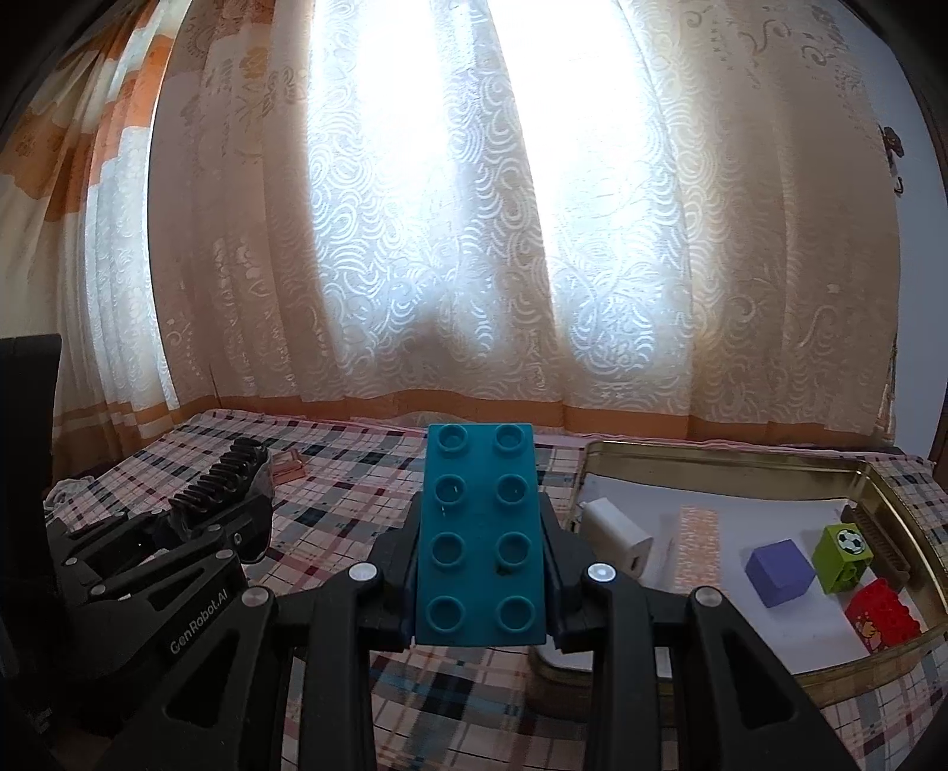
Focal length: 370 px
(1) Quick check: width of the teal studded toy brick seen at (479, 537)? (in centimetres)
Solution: 3.1
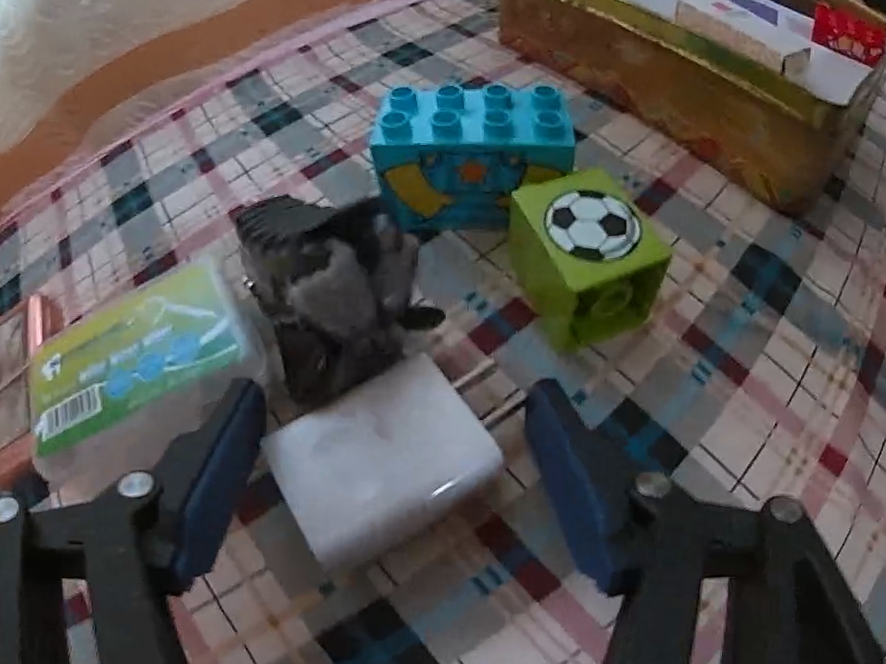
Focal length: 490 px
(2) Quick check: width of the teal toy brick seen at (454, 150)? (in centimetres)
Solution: 6.2
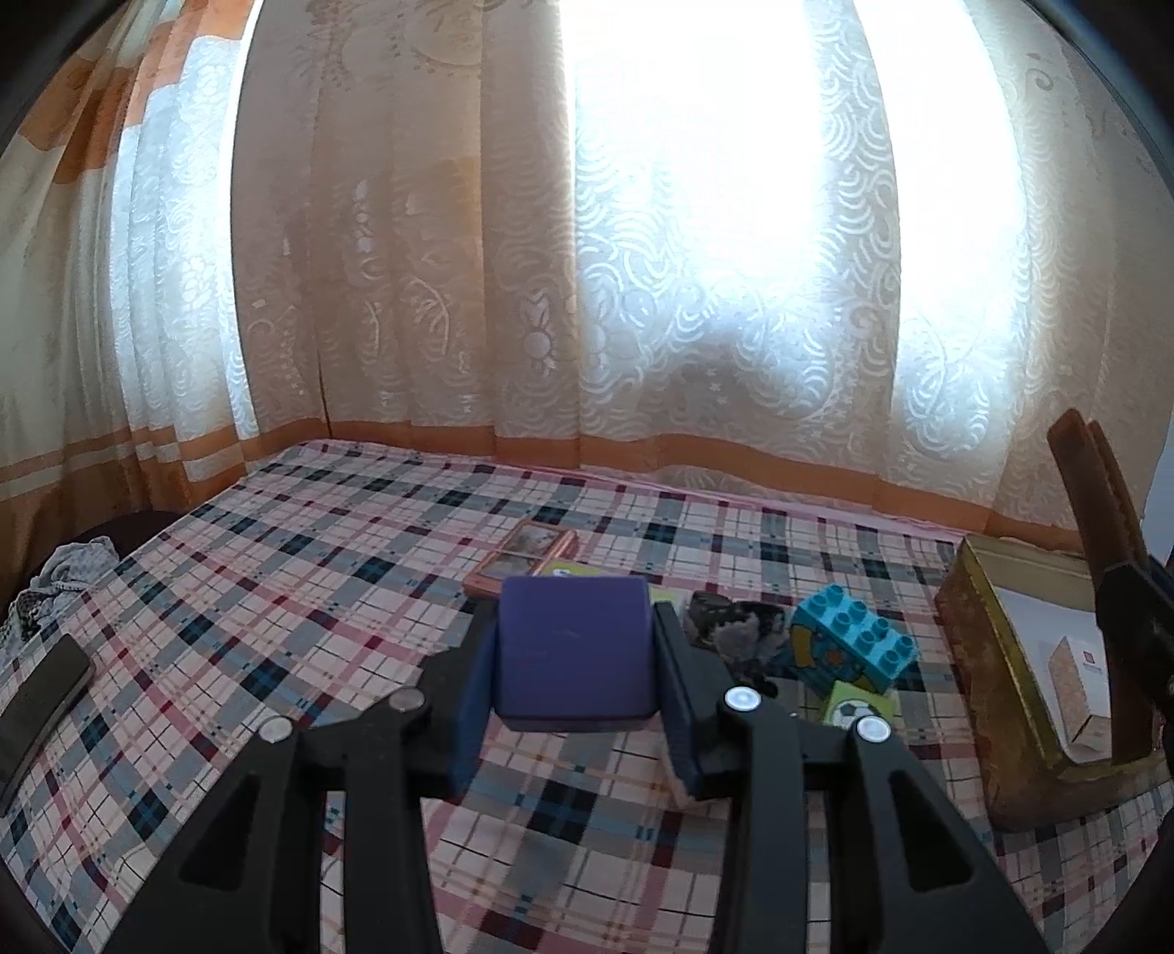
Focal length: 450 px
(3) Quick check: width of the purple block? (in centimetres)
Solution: 3.7
